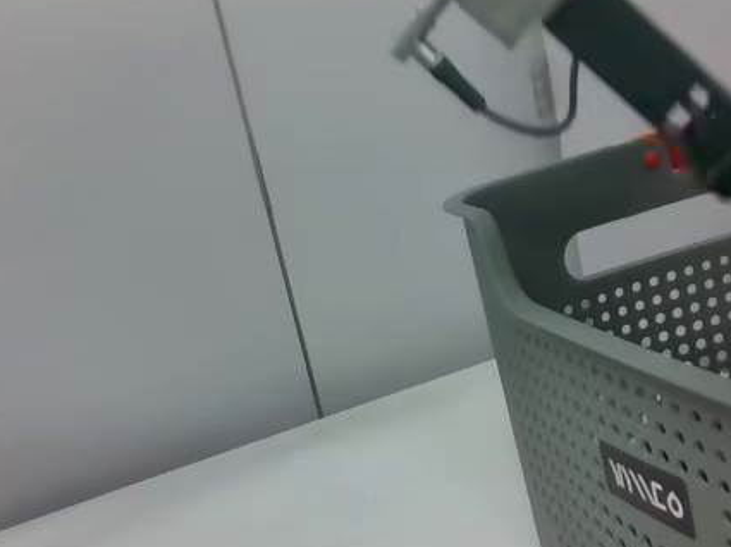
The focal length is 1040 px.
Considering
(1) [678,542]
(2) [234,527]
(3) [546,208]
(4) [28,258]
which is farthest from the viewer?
(4) [28,258]

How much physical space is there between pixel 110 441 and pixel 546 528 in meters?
0.443

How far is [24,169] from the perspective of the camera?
79.3cm

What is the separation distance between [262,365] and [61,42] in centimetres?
30.4

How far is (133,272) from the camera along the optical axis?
2.724 ft

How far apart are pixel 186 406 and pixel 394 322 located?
192mm

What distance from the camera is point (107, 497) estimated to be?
79.9 cm

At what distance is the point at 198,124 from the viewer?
2.717ft

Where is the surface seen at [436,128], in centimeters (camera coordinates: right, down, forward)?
(5.8, -12.1, 87.6)

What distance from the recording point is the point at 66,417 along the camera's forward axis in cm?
83.1

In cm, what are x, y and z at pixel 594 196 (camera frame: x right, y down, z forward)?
(11.9, -4.0, 55.5)

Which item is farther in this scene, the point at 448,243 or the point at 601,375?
the point at 448,243

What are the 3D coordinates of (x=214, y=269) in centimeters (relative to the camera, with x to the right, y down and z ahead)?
(-12.4, -0.4, 85.0)

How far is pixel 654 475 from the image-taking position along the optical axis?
37.4 cm

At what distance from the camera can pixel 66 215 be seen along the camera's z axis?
0.807 meters

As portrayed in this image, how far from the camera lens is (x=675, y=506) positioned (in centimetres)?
36.7

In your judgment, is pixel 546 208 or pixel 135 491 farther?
pixel 135 491

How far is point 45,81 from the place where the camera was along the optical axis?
0.788m

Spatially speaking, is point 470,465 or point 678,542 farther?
point 470,465

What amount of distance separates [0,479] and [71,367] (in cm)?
10.7

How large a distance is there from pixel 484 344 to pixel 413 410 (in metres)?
0.133

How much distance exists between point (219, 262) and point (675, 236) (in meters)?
0.372

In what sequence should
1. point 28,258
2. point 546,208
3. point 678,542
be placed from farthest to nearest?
point 28,258 → point 546,208 → point 678,542
